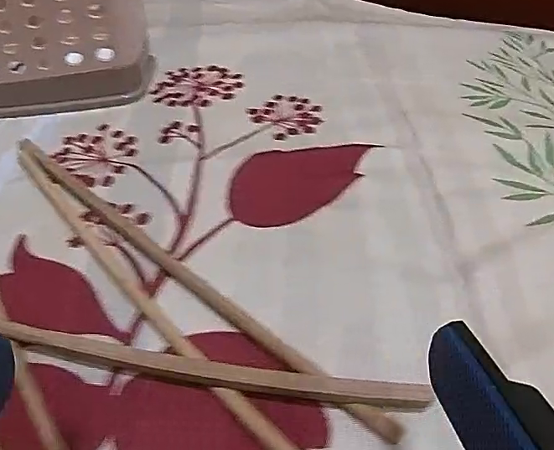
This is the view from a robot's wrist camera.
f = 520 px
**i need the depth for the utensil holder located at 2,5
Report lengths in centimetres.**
24.4 cm

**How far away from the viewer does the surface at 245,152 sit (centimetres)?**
26.2 cm

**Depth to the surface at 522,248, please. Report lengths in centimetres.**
21.4 cm

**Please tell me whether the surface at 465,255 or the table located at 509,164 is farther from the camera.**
the table located at 509,164

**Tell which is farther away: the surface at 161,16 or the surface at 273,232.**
the surface at 161,16

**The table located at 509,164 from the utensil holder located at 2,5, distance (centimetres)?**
29.7 cm

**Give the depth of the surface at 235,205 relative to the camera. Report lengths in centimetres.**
23.3 cm

